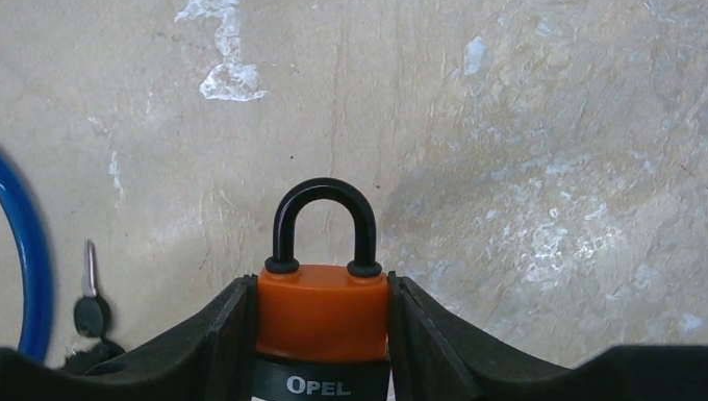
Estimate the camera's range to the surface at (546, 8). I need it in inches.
Around 7.6in.

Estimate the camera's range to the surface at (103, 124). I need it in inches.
Around 9.0in.

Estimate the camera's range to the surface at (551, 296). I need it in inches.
Around 8.3in.

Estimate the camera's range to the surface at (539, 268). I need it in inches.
Around 8.2in.

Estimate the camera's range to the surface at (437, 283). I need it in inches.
Around 8.5in.

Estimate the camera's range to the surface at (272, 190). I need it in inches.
Around 8.7in.

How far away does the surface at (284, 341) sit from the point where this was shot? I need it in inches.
I'd estimate 5.5in.

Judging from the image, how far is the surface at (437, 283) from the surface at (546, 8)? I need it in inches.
Roughly 5.1in in a straight line.

